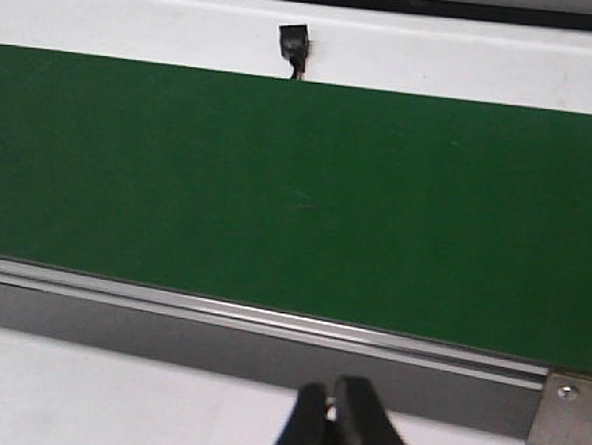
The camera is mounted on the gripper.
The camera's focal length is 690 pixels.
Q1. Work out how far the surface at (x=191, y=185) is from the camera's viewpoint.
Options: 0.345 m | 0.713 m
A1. 0.345 m

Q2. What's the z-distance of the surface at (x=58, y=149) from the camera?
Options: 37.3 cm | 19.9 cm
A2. 37.3 cm

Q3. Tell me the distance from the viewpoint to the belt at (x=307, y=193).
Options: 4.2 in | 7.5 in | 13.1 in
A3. 13.1 in

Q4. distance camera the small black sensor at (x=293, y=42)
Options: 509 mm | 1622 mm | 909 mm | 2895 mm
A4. 509 mm

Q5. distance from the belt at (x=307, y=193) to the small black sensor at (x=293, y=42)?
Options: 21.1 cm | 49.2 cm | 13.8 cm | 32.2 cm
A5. 21.1 cm

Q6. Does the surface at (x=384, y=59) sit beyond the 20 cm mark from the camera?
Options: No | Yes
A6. Yes

